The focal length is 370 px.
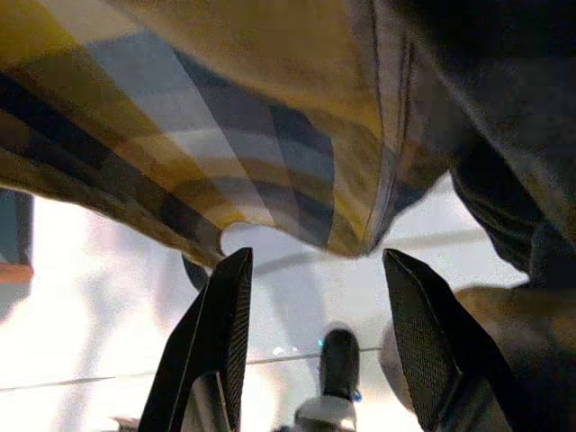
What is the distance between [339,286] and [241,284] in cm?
56.8

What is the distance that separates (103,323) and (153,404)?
28.85 inches

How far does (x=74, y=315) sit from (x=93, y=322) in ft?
0.147

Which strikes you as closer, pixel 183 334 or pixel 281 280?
pixel 183 334

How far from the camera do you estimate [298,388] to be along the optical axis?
62.3 cm

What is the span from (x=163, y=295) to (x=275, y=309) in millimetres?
214

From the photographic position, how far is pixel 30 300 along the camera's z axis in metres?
0.733

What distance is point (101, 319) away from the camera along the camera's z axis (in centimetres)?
69.6

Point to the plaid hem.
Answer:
(226,162)

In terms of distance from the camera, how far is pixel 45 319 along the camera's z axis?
2.354 feet

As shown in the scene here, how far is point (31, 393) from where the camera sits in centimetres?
68.8

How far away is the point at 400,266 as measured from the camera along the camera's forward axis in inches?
4.04

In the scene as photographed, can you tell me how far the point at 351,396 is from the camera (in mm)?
584

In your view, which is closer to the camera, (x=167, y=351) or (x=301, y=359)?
(x=167, y=351)

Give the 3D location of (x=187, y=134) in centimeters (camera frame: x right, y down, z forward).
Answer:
(-5.3, -4.0, 19.2)

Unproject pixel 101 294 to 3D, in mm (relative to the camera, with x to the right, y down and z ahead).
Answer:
(-364, 161, 708)

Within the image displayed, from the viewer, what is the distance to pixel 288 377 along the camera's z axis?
627 millimetres
